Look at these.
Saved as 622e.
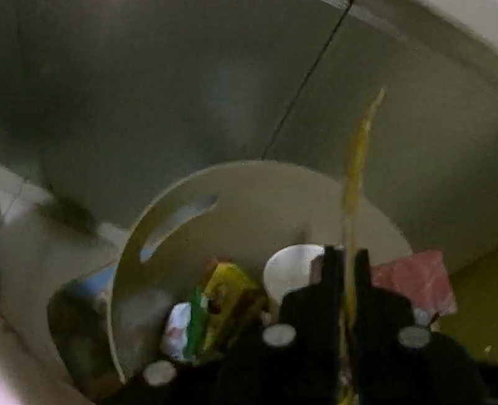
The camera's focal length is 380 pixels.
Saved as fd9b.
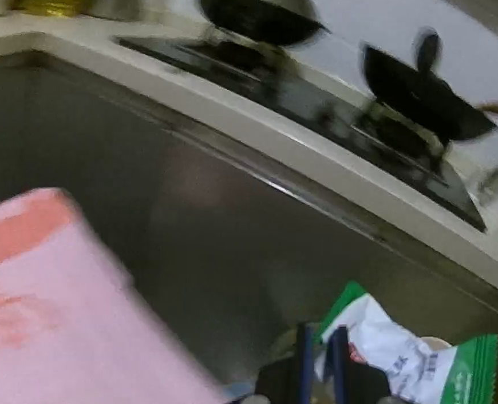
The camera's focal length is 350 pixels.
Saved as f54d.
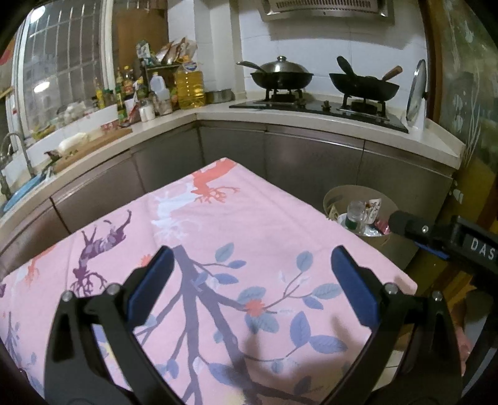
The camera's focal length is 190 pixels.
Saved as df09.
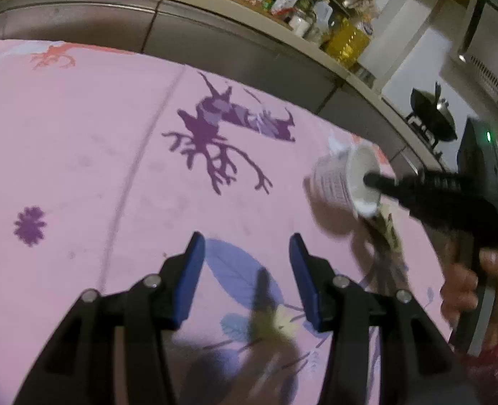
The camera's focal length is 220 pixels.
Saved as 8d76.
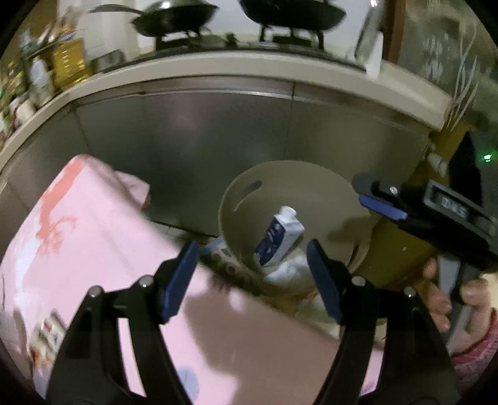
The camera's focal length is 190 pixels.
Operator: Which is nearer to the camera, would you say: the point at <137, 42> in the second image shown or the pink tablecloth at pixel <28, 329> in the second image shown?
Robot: the pink tablecloth at pixel <28, 329> in the second image shown
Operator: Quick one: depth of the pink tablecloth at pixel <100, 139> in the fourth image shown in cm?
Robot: 14.4 cm
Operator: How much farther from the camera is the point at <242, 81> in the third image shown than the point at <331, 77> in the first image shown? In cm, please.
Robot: 82.6 cm
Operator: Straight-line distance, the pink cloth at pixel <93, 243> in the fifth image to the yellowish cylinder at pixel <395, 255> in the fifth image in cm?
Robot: 69.6 cm
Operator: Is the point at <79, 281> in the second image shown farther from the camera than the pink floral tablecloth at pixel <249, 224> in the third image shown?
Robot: no
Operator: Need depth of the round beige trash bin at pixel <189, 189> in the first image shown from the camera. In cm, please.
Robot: 26.1 cm
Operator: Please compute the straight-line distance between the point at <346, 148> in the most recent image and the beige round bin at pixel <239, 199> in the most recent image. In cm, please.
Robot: 28.0 cm
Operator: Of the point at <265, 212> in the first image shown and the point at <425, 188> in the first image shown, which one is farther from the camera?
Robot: the point at <425, 188> in the first image shown
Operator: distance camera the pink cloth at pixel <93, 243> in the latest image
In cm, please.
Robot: 16.4 cm
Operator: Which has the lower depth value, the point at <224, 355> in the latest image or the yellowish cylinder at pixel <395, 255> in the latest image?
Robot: the point at <224, 355> in the latest image
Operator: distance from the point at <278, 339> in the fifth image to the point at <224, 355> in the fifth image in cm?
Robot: 4.7 cm
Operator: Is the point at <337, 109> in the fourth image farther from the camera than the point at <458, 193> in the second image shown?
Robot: yes
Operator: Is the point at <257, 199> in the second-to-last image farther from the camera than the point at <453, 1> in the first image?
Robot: no
